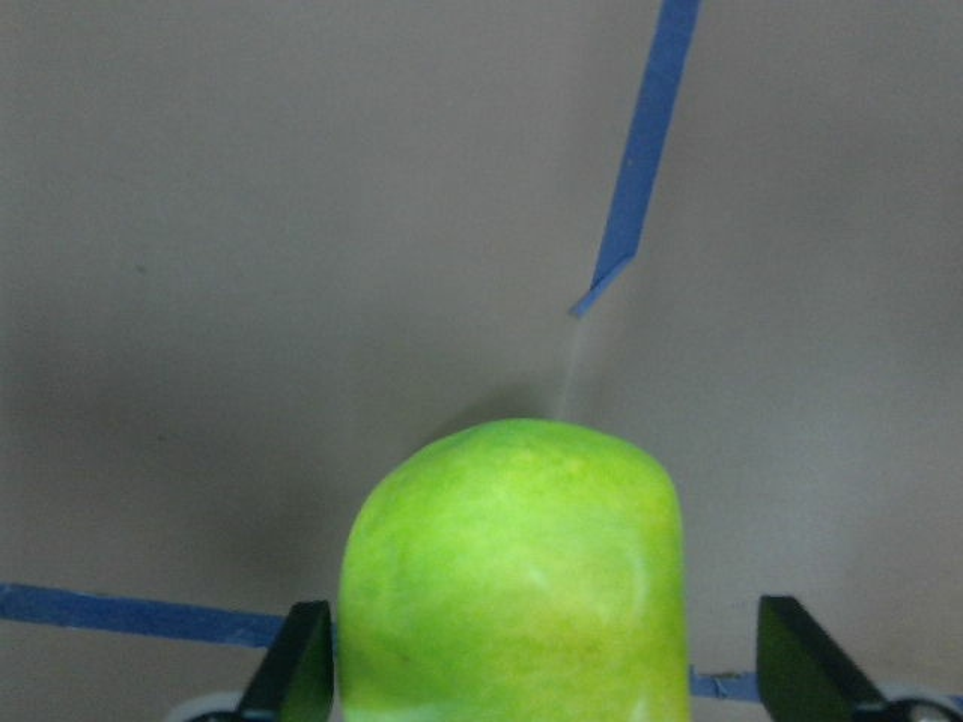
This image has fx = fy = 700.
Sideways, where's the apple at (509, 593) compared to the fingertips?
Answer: Approximately 0.7 centimetres left.
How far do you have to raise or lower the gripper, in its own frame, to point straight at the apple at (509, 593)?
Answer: You need 1.3 centimetres up.
